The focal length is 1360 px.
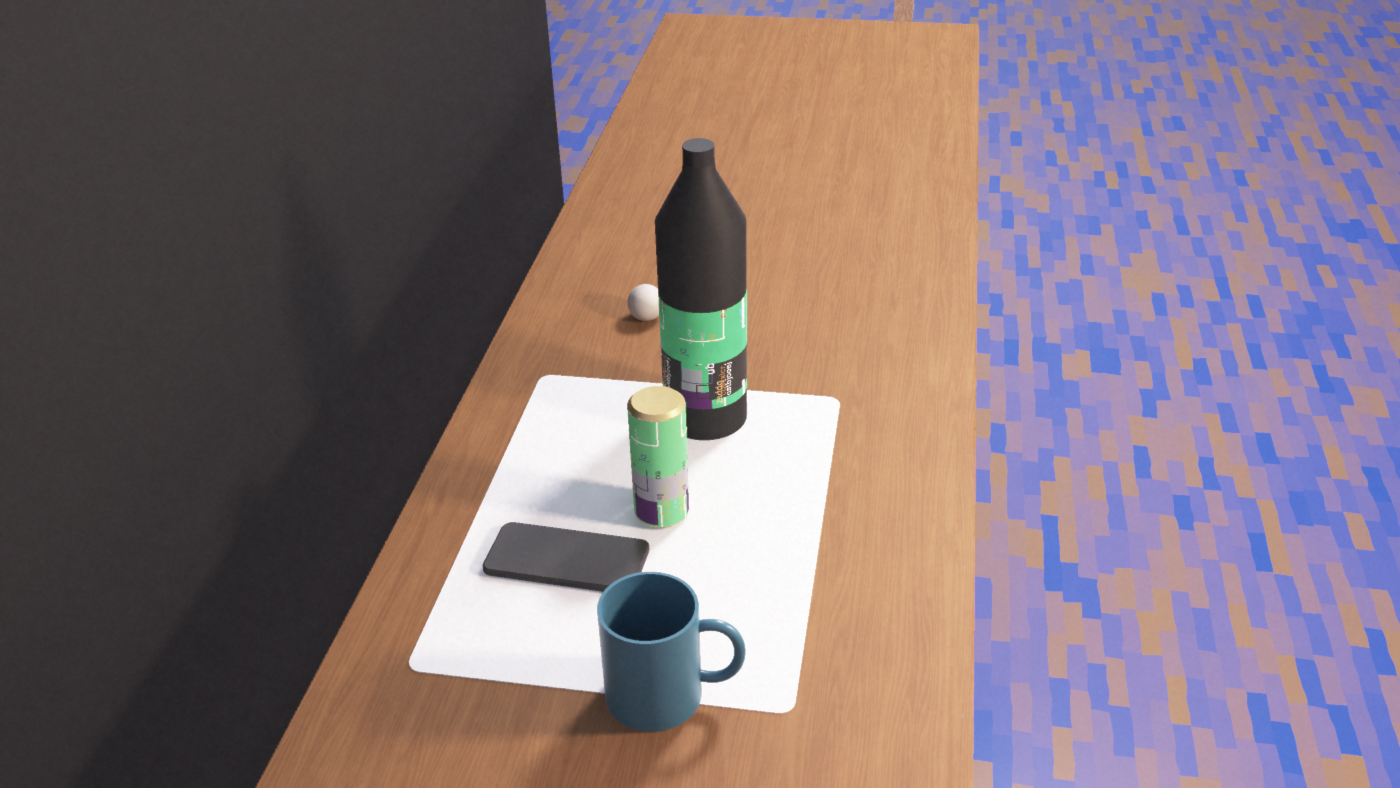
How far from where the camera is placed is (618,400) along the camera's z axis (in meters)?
1.466

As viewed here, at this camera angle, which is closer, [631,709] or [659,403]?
[631,709]

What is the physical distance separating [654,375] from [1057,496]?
4.065 feet

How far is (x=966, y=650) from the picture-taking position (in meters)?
1.159

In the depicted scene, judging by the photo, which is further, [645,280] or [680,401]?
[645,280]

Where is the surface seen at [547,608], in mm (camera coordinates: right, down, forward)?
(-136, 191, 1211)

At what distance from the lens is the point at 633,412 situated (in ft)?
4.019

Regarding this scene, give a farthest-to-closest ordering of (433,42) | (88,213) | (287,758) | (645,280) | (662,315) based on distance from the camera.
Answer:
(433,42) > (645,280) > (662,315) > (88,213) > (287,758)

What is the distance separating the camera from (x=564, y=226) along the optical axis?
1.789m

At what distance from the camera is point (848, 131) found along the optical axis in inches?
78.92

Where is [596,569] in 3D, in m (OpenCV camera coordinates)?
(-0.094, 0.160, 1.238)

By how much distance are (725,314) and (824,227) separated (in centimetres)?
48.8

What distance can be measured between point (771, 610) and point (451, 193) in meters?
1.074

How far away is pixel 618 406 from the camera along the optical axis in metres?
1.457

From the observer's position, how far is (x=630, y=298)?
1576 millimetres

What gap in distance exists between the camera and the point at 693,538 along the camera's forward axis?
128.2 centimetres

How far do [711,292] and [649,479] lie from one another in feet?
0.625
